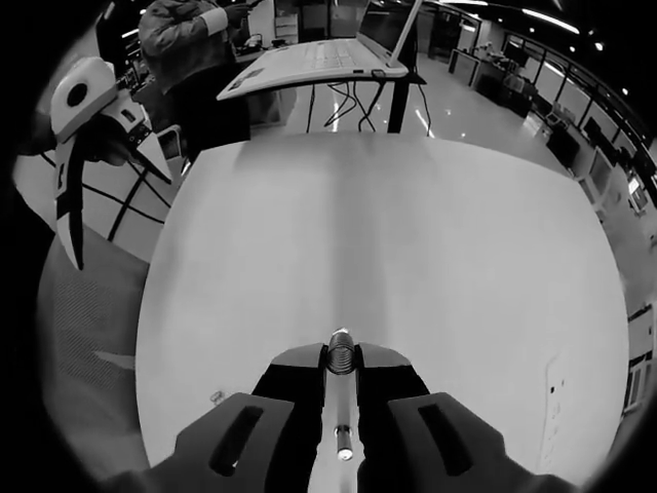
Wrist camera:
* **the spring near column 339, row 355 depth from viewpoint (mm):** 109
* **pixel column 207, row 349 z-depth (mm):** 188
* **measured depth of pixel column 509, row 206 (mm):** 289
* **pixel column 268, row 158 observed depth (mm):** 328
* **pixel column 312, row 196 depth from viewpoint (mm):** 285
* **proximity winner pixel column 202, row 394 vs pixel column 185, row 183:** pixel column 202, row 394
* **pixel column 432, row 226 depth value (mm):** 264
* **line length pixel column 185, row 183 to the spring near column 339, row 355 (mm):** 389
